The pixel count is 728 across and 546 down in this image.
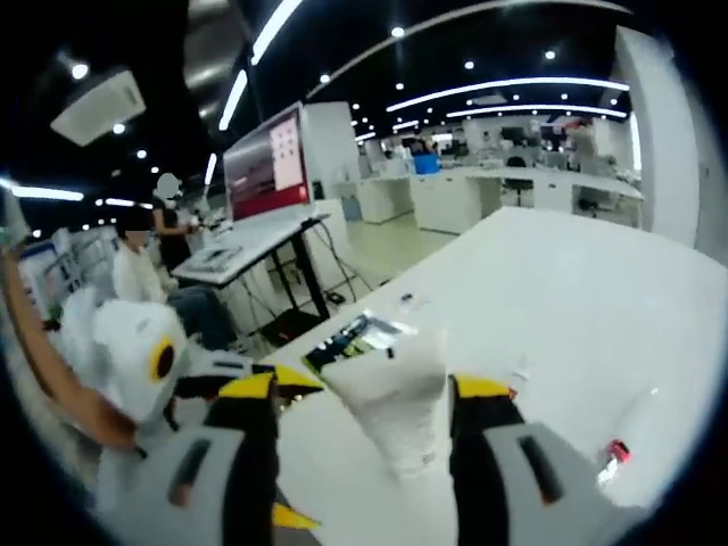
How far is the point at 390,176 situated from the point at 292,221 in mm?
2981

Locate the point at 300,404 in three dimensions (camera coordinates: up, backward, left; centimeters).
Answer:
(-18.1, -27.9, 8.6)

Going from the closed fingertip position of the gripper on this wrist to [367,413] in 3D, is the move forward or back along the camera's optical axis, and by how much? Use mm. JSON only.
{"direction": "back", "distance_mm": 26}

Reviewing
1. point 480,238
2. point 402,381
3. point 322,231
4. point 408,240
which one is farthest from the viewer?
point 408,240

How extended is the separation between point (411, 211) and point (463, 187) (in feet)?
5.43

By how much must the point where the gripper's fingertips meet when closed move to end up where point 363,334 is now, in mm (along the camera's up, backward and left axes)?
(-51, -259, 13)

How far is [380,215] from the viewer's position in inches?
144.35

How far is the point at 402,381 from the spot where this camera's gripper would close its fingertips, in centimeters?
3.4

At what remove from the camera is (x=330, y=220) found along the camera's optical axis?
194.8 cm

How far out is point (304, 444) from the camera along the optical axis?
0.22m

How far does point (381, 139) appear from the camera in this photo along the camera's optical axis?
5.01 metres

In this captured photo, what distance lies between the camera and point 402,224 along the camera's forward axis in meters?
3.46

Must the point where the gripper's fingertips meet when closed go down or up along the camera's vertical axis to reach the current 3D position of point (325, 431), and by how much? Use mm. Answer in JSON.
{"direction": "down", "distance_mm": 136}

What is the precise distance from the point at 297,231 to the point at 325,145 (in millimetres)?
4367

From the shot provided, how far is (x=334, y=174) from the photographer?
4.30m

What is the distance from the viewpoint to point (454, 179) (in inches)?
91.96

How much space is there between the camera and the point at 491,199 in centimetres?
265.3

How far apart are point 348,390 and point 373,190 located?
11.823 ft

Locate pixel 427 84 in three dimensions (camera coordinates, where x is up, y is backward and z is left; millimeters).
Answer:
(3917, -3735, -1314)

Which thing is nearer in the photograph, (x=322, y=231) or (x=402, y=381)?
(x=402, y=381)

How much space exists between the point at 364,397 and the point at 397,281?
0.44m

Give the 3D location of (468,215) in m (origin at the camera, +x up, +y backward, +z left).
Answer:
(0.621, -2.426, -1.152)

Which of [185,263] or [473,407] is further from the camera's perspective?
[185,263]

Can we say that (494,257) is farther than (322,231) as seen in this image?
No

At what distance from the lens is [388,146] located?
509.5 cm

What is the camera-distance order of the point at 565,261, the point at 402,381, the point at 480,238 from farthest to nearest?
the point at 480,238 > the point at 565,261 > the point at 402,381

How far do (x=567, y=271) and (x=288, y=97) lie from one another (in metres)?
4.75
